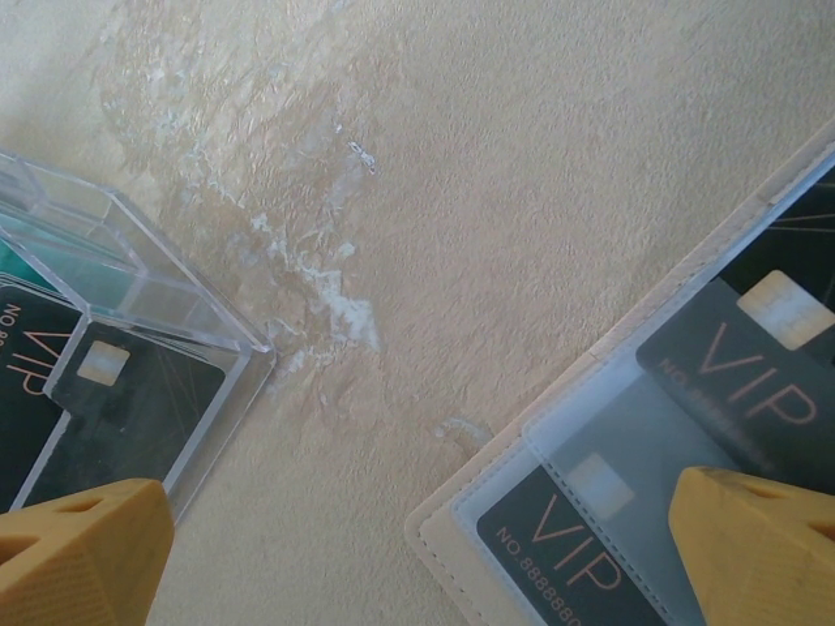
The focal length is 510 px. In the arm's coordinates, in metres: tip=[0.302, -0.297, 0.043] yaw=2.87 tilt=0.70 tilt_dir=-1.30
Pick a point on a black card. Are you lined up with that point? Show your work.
Black card: pixel (535, 534)
Going straight down, the gripper lands at: (462, 471)
Gap right in the picture ≈ 0.018 m
Gap up in the picture ≈ -0.011 m
Picture right, in the arm's axes = (cos(yaw), sin(yaw)) = (cos(2.87), sin(2.87)) = (-0.963, 0.268)
Picture up, in the arm's axes = (-sin(yaw), cos(yaw)) = (-0.268, -0.963)
Move = gap right × picture right + gap up × picture up = 0.018 × (-0.963, 0.268) + (-0.011) × (-0.268, -0.963) = (-0.014, 0.015) m
Target = tip + move = (0.302, -0.297) + (-0.014, 0.015) = (0.288, -0.282) m
Length of the move = √((-0.014)² + 0.015²) = 0.021 m
Lined up (within 0.02 m)? 0.021 ≥ 0.02, so no
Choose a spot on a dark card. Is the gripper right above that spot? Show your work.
Dark card: pixel (137, 397)
Going straight down, the gripper lands at: (462, 471)
Gap right in the picture ≈ -0.079 m
Gap up in the picture ≈ 0.016 m
Picture right, in the arm's axes = (cos(yaw), sin(yaw)) = (cos(2.87), sin(2.87)) = (-0.963, 0.268)
Picture up, in the arm's axes = (-sin(yaw), cos(yaw)) = (-0.268, -0.963)
Move = gap right × picture right + gap up × picture up = -0.079 × (-0.963, 0.268) + 0.016 × (-0.268, -0.963) = (0.072, -0.037) m
Target = tip + move = (0.302, -0.297) + (0.072, -0.037) = (0.374, -0.334) m
Length of the move = √(0.072² + (-0.037)²) = 0.081 m
Lined up (within 0.02 m)? 0.081 ≥ 0.02, so no
